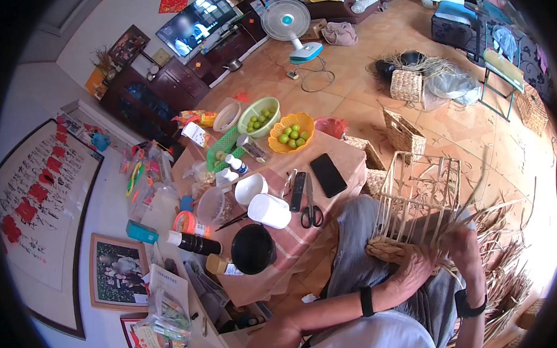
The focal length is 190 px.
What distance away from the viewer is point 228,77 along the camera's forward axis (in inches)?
107.73

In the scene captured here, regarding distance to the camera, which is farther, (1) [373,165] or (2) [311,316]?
(1) [373,165]

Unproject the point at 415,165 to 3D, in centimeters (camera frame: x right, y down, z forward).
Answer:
(75.6, -5.1, 84.8)

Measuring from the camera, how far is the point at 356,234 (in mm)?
466

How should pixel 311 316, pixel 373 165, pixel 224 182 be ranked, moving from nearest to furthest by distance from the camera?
1. pixel 311 316
2. pixel 224 182
3. pixel 373 165

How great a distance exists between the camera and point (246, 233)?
621 mm

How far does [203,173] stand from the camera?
3.093 feet

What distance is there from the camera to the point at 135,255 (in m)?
0.791

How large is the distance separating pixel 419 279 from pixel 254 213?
48.5 cm

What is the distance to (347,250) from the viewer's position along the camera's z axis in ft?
1.503

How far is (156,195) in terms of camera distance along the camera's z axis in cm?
102.8

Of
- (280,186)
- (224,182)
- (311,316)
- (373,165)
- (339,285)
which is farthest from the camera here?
(373,165)

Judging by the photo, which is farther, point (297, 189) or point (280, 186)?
point (280, 186)

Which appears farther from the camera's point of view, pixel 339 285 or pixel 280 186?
pixel 280 186

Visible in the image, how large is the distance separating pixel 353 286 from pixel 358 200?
0.251 metres

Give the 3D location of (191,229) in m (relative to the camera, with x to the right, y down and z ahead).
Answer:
(-0.365, 0.230, 0.708)

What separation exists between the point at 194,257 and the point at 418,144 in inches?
49.95

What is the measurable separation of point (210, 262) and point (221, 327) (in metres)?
0.397

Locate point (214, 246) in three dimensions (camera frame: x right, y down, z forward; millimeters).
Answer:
(-262, 294, 694)

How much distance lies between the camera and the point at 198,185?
90.3cm

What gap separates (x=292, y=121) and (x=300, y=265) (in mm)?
595

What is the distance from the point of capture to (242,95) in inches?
76.13

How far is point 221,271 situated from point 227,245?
7.59 inches
